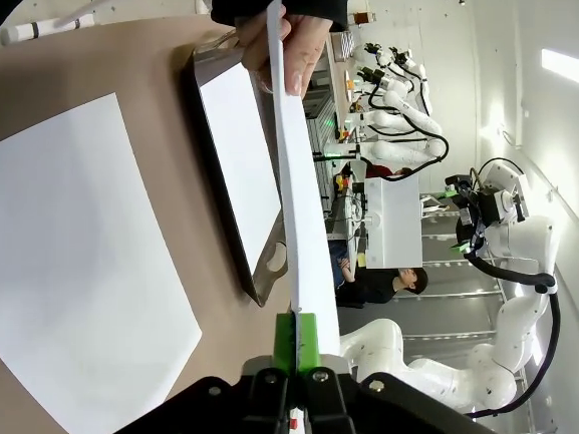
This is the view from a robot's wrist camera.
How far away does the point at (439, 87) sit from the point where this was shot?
Roughly 477 cm from the viewpoint.

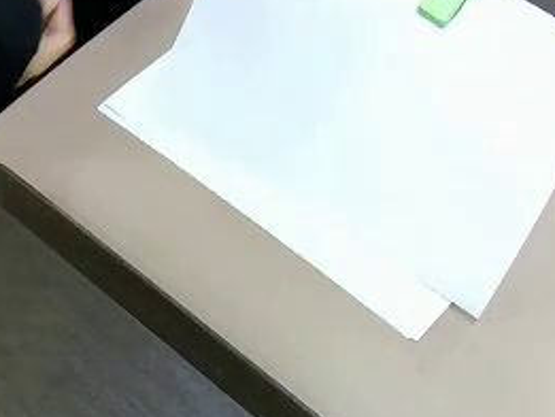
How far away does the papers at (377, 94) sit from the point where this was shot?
Roughly 53 cm from the viewpoint.

